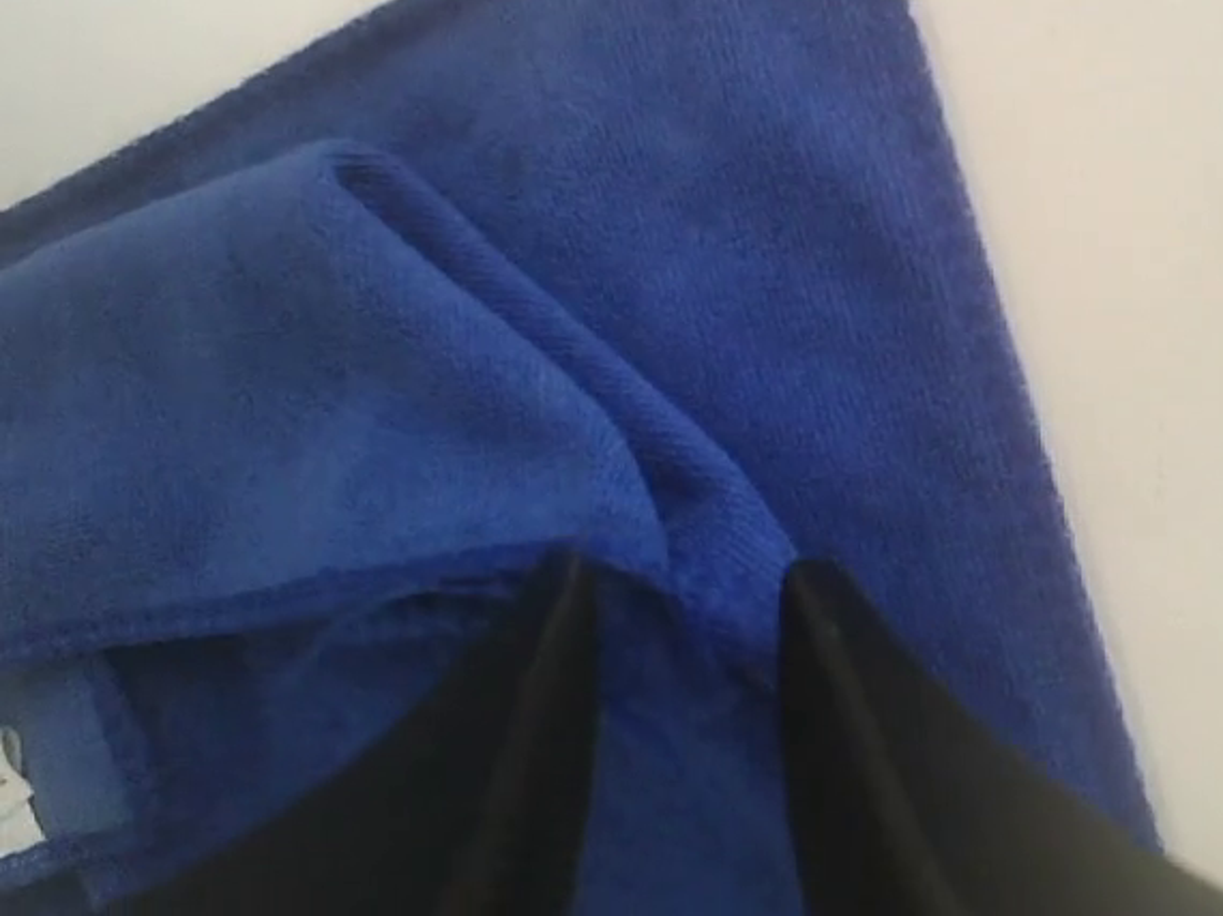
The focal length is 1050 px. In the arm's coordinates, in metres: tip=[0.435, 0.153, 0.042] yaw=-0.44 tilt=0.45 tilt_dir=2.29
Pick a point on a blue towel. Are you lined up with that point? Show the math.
Blue towel: at (588, 252)
Spot straight below the gripper: (721, 594)
Error right in the picture ≈ -0.028 m
Error up in the picture ≈ 0.040 m
Picture right, in the arm's axes = (cos(yaw), sin(yaw)) = (cos(-0.44), sin(-0.44)) = (0.905, -0.426)
Picture up, in the arm's axes = (-sin(yaw), cos(yaw)) = (0.426, 0.905)
Move = error right · picture right + error up · picture up = -0.028 · (0.905, -0.426) + 0.040 · (0.426, 0.905) = (-0.008, 0.048) m
New position = tip + move = (0.435, 0.153) + (-0.008, 0.048) = (0.427, 0.201) m
Length of the move = √((-0.008)² + 0.048²) = 0.049 m
Lined up (within 0.02 m)? 0.049 ≥ 0.02, so no
